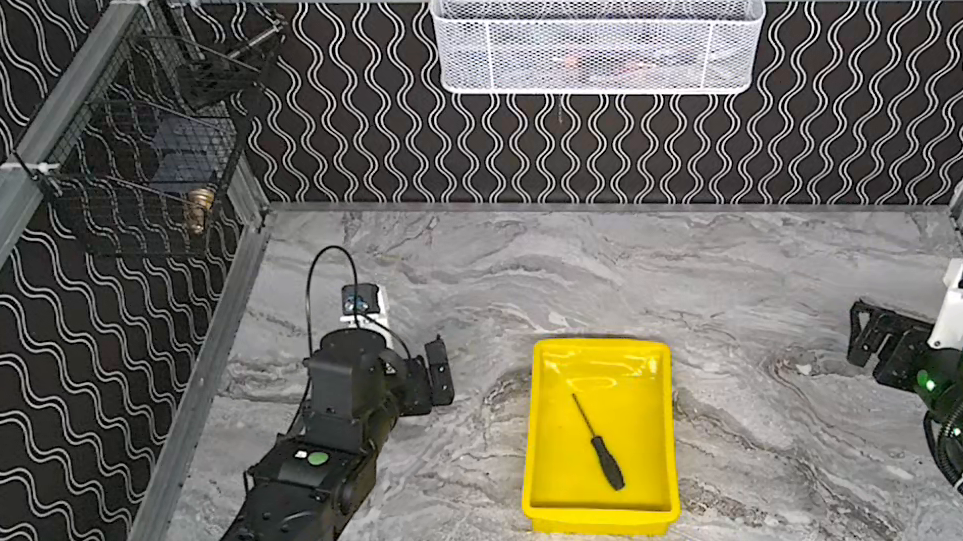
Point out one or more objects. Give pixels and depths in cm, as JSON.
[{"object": "white wire mesh basket", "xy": [710, 41], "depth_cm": 87.8}, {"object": "black wire mesh basket", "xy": [143, 132], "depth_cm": 96.1}]
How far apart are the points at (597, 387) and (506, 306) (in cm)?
18.8
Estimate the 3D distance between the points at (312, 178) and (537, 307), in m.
0.448
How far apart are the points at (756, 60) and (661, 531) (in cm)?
58.7
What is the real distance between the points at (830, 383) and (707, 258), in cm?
27.0
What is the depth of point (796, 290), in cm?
112.7
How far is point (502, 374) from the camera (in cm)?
103.3
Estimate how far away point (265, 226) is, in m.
1.244
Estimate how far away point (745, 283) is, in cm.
113.5
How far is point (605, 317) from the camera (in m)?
1.095
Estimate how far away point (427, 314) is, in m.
1.096
